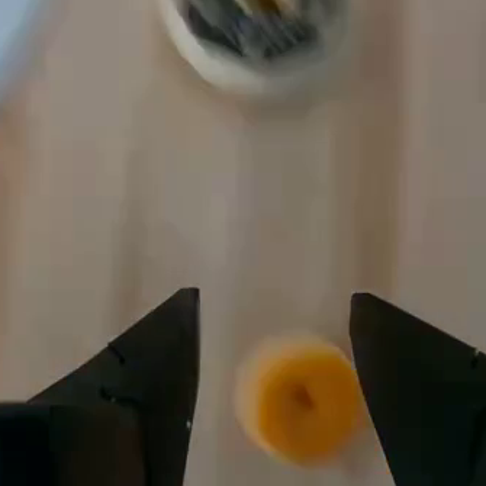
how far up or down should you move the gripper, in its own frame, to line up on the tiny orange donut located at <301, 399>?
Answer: It's 7.6 centimeters down in the gripper's frame.
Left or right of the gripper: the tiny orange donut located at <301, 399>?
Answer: Right!
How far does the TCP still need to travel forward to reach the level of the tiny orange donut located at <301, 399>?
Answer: About 6.1 centimeters, forward only.
